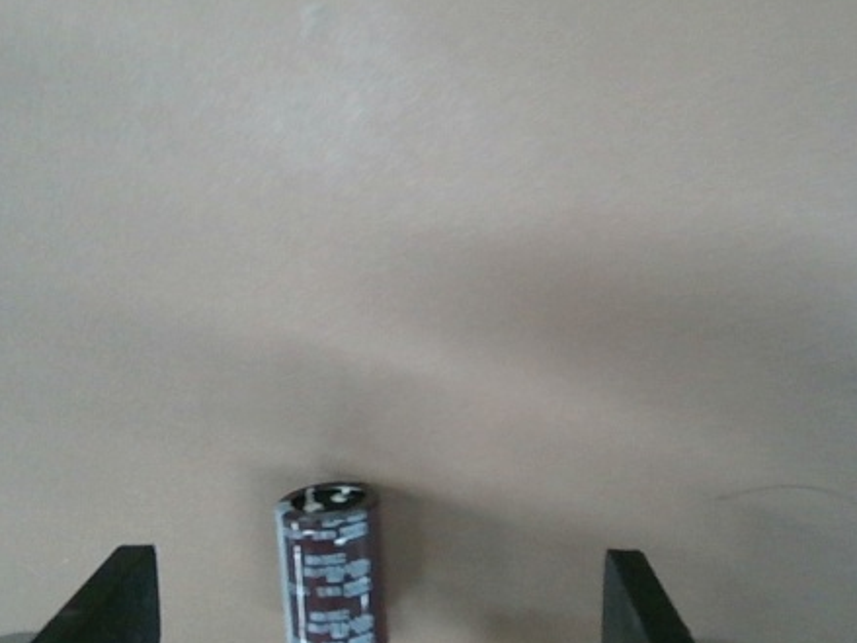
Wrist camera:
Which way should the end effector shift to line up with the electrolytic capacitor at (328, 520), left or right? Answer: Left.
